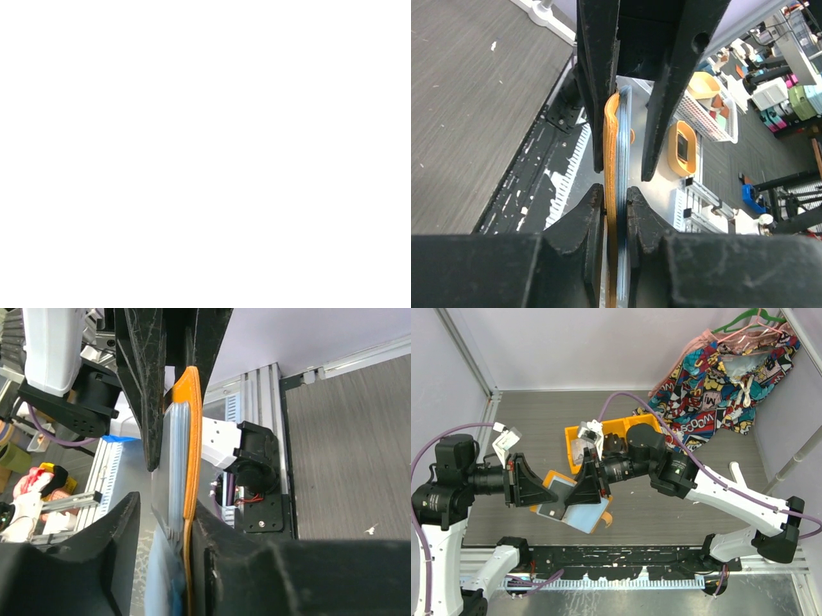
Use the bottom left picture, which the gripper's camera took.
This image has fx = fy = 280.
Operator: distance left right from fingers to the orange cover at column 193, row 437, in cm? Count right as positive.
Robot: +1.4
